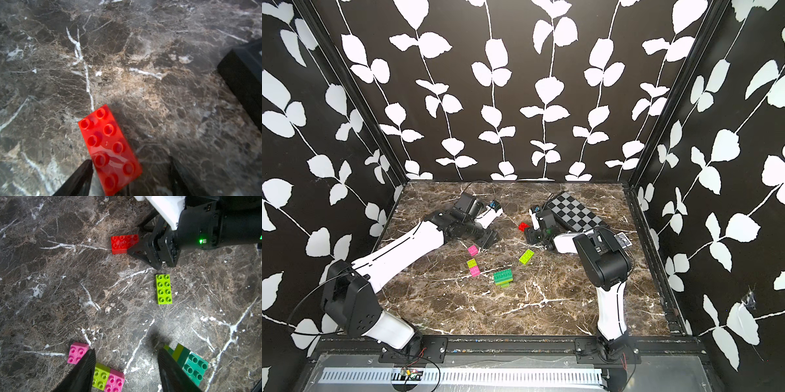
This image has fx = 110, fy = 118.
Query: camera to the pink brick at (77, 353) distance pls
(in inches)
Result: around 8.3 inches
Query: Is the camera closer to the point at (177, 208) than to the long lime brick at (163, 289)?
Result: yes
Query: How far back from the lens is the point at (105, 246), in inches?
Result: around 10.2 inches
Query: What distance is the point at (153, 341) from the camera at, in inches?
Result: around 9.8 inches
